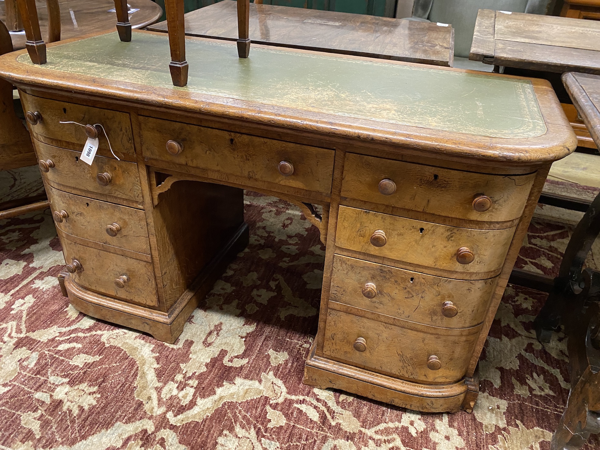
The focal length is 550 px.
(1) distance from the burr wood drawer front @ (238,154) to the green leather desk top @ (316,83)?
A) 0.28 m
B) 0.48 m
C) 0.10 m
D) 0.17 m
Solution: A)
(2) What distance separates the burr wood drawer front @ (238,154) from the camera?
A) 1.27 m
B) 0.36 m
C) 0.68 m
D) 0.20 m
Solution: A)
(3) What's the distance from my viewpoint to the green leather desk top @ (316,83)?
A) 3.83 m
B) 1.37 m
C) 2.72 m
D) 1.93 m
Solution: B)
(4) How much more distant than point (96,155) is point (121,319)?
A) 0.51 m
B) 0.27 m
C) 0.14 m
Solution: B)
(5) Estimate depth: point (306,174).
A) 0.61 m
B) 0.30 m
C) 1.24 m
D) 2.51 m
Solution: C)
